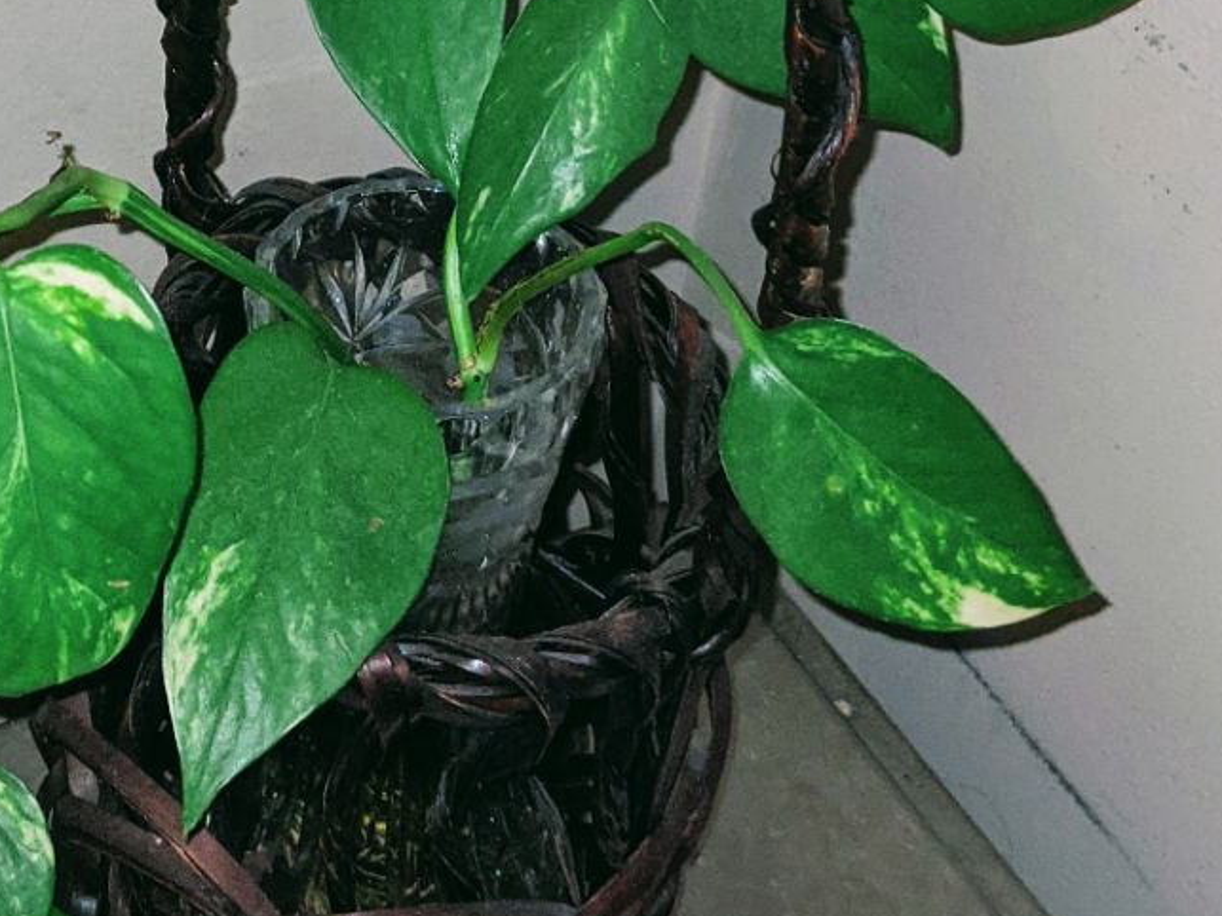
How far are the green stem at (x=609, y=257) and the pothos plant at (x=105, y=436) from each other?

About 5.2 inches

How far away does the pothos plant sit from the point where this was shot?

About 26.9 inches

how wide the green stem at (x=609, y=257) is?

About 0.2 inches

Report the depth value at the green stem at (x=609, y=257).

About 29.5 inches

